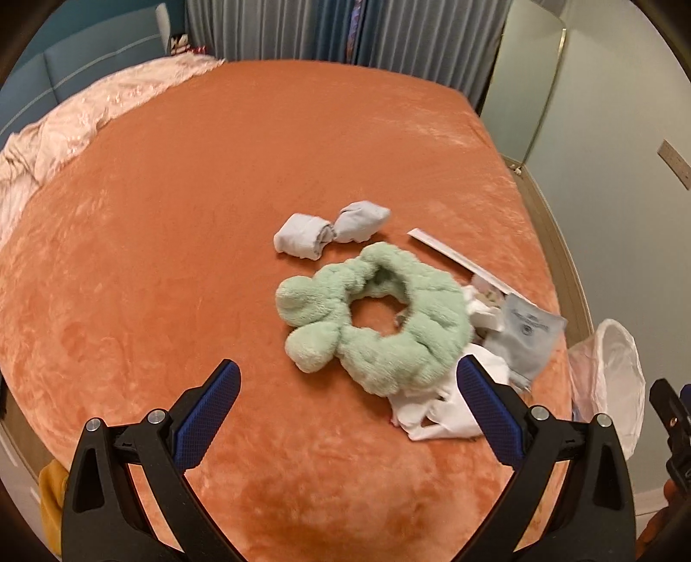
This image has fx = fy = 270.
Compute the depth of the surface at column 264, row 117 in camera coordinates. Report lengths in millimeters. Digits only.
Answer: 567
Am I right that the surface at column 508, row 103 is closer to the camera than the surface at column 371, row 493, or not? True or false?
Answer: False
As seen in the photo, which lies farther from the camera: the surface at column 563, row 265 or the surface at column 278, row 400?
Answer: surface at column 563, row 265
